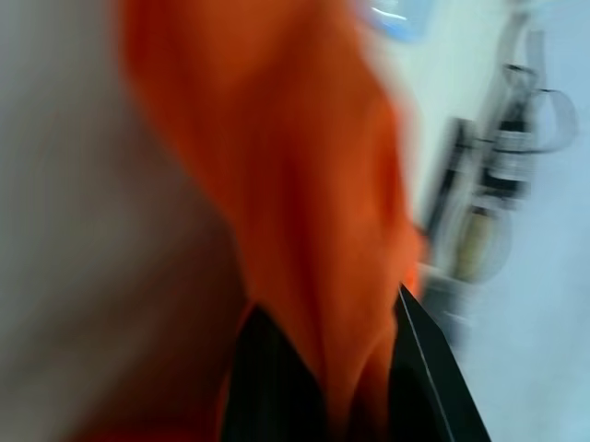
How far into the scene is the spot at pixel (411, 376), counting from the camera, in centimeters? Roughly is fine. About 6 cm.
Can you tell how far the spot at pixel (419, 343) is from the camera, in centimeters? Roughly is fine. About 6 cm.
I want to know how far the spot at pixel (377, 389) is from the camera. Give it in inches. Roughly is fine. About 2 in.
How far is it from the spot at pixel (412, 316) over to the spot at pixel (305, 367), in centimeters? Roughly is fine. About 2 cm.
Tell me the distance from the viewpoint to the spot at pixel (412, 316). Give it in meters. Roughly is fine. About 0.06 m.
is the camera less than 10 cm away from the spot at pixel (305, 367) Yes.
